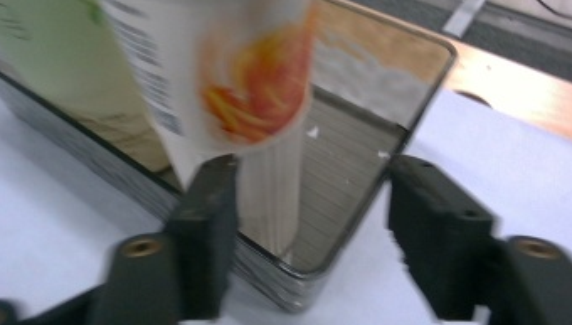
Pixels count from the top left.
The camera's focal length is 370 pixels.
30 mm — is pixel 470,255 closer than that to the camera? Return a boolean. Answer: False
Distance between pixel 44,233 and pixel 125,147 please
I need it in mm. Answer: It comes to 80 mm.
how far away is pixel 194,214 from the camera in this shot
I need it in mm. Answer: Pixel 194,214 sits about 73 mm away.
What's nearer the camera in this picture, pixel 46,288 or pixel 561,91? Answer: Pixel 46,288 is in front.
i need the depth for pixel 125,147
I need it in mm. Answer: I'd say 197 mm.
